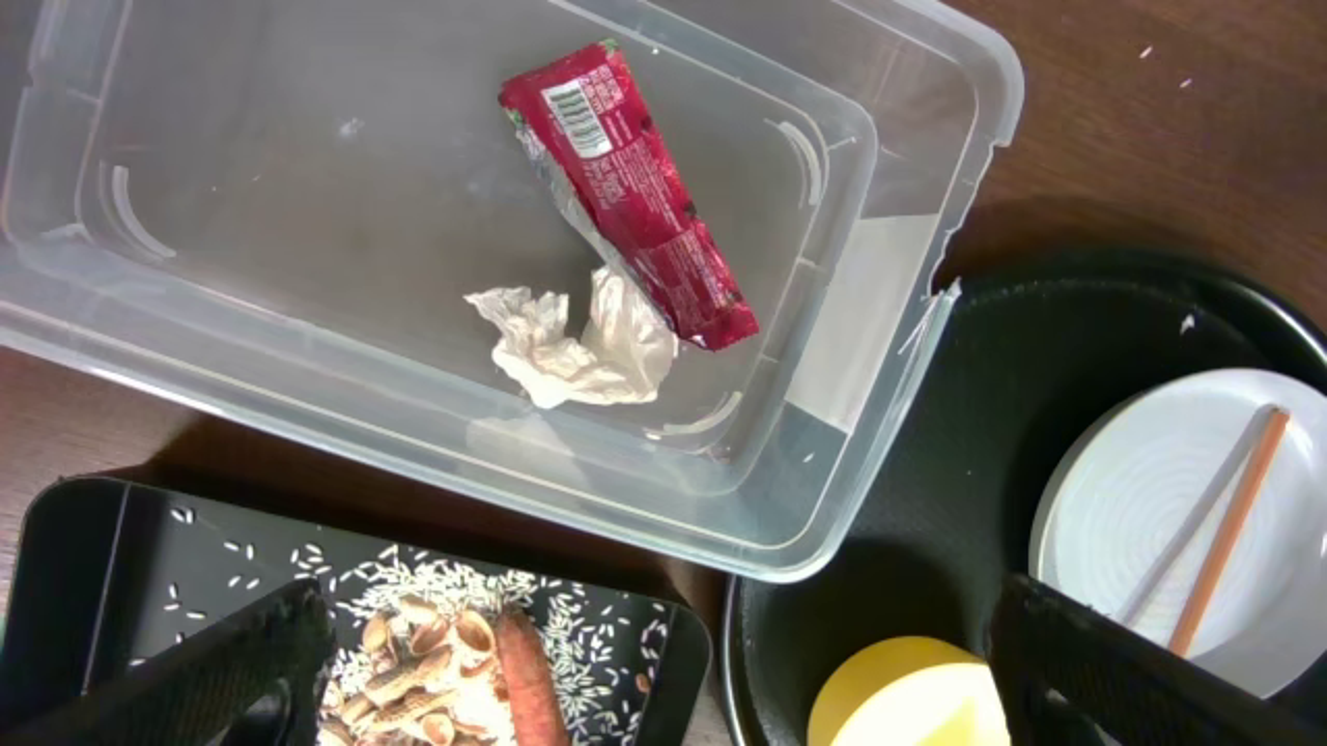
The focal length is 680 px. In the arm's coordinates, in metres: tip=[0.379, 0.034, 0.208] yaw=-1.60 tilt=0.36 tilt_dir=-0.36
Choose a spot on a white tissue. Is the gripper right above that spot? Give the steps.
White tissue: pixel (606, 369)
Spot straight below the gripper: (608, 405)
Gap right in the picture ≈ -0.001 m
Gap up in the picture ≈ 0.015 m
Picture right, in the arm's axes = (cos(yaw), sin(yaw)) = (cos(-1.60), sin(-1.60)) = (-0.029, -1.000)
Picture up, in the arm's axes = (-sin(yaw), cos(yaw)) = (1.000, -0.029)
Move = gap right * picture right + gap up * picture up = -0.001 * (-0.029, -1.000) + 0.015 * (1.000, -0.029) = (0.015, 0.001) m
Target = tip + move = (0.379, 0.034) + (0.015, 0.001) = (0.394, 0.035) m
Length of the move = sqrt(0.015^2 + 0.001^2) = 0.015 m
Lined up (within 0.02 m)? 0.015 < 0.02, so yes
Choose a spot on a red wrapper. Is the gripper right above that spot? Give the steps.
Red wrapper: pixel (573, 104)
Spot straight below the gripper: (608, 405)
Gap right in the picture ≈ -0.015 m
Gap up in the picture ≈ 0.121 m
Picture right, in the arm's axes = (cos(yaw), sin(yaw)) = (cos(-1.60), sin(-1.60)) = (-0.029, -1.000)
Picture up, in the arm's axes = (-sin(yaw), cos(yaw)) = (1.000, -0.029)
Move = gap right * picture right + gap up * picture up = -0.015 * (-0.029, -1.000) + 0.121 * (1.000, -0.029) = (0.121, 0.011) m
Target = tip + move = (0.379, 0.034) + (0.121, 0.011) = (0.500, 0.045) m
Length of the move = sqrt(0.121^2 + 0.011^2) = 0.121 m
Lined up (within 0.02 m)? 0.121 >= 0.02, so no
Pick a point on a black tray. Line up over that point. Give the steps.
Black tray: pixel (1070, 334)
Spot straight below the gripper: (608, 405)
Gap right in the picture ≈ 0.231 m
Gap up in the picture ≈ 0.029 m
Picture right, in the arm's axes = (cos(yaw), sin(yaw)) = (cos(-1.60), sin(-1.60)) = (-0.029, -1.000)
Picture up, in the arm's axes = (-sin(yaw), cos(yaw)) = (1.000, -0.029)
Move = gap right * picture right + gap up * picture up = 0.231 * (-0.029, -1.000) + 0.029 * (1.000, -0.029) = (0.022, -0.232) m
Target = tip + move = (0.379, 0.034) + (0.022, -0.232) = (0.401, -0.198) m
Length of the move = sqrt(0.022^2 + (-0.232)^2) = 0.233 m
Lined up before the move (within 0.02 m)? 0.233 >= 0.02, so no
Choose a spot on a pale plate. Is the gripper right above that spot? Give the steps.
Pale plate: pixel (1135, 473)
Spot straight below the gripper: (608, 405)
Gap right in the picture ≈ 0.273 m
Gap up in the picture ≈ -0.043 m
Picture right, in the arm's axes = (cos(yaw), sin(yaw)) = (cos(-1.60), sin(-1.60)) = (-0.029, -1.000)
Picture up, in the arm's axes = (-sin(yaw), cos(yaw)) = (1.000, -0.029)
Move = gap right * picture right + gap up * picture up = 0.273 * (-0.029, -1.000) + (-0.043) * (1.000, -0.029) = (-0.051, -0.272) m
Target = tip + move = (0.379, 0.034) + (-0.051, -0.272) = (0.328, -0.238) m
Length of the move = sqrt((-0.051)^2 + (-0.272)^2) = 0.277 m
Lined up (within 0.02 m)? 0.277 >= 0.02, so no
